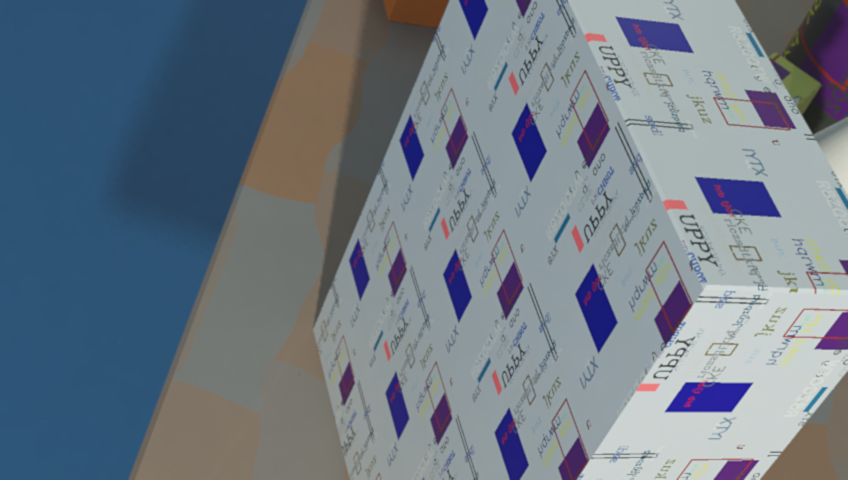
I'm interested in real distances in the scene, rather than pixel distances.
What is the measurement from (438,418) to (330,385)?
0.100 meters

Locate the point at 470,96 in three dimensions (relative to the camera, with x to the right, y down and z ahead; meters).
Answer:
(0.014, -0.043, 0.452)

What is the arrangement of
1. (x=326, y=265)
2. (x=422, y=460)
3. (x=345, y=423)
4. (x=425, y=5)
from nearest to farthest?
(x=422, y=460), (x=345, y=423), (x=326, y=265), (x=425, y=5)

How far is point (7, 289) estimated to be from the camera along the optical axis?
1.396 meters

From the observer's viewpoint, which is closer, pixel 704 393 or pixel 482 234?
pixel 704 393

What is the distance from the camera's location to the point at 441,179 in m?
0.469

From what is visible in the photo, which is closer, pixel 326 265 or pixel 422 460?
pixel 422 460

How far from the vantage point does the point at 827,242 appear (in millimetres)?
358

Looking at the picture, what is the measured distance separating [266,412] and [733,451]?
0.672ft

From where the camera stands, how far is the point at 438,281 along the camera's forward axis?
0.468 meters

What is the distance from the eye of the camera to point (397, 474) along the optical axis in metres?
0.491

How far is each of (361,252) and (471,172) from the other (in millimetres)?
94

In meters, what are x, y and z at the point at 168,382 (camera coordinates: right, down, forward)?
(-0.091, 0.051, 0.538)

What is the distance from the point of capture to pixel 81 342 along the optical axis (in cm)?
138.1

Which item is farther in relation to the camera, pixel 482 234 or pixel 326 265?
pixel 326 265

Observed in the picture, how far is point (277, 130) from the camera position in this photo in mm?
651

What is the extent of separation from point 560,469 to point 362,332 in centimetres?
15.1

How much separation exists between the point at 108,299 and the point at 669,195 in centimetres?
113.5

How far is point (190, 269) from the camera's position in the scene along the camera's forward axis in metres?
1.487

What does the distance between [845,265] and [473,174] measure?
0.421 feet

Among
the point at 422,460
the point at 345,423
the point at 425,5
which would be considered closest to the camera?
the point at 422,460

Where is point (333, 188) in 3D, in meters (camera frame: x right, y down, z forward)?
(-0.038, -0.022, 0.636)

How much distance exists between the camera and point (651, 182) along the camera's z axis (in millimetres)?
355
